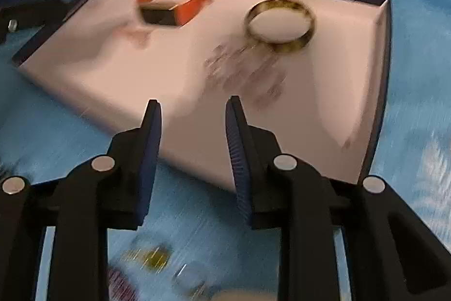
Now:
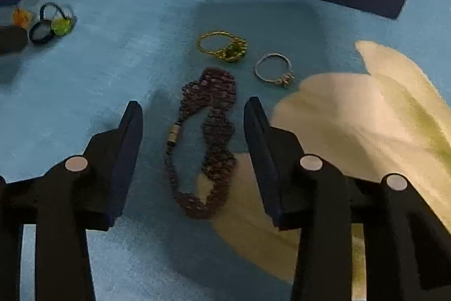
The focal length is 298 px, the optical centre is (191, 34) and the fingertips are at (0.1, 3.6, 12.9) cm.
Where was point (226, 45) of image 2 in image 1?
[152, 252]
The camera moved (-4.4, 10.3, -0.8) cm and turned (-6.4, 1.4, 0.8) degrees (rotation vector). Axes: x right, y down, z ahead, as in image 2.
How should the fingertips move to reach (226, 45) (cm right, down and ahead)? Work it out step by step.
Same point in image 1: (152, 252)
Lens distortion: too large to triangulate
Depth ≈ 15.8 cm
Right of the camera = (x - centre x) × depth / focal length = (226 - 191) × 15.8 / 298 = 1.9 cm
Down from the camera = (y - centre y) × depth / focal length = (45 - 34) × 15.8 / 298 = 0.6 cm
Offset = (right, down, depth) - fingertips = (1.9, 0.6, 15.8) - (0.1, 3.6, 12.9) = (1.8, -3.0, 2.9) cm
Is that point where the fingertips would close? no
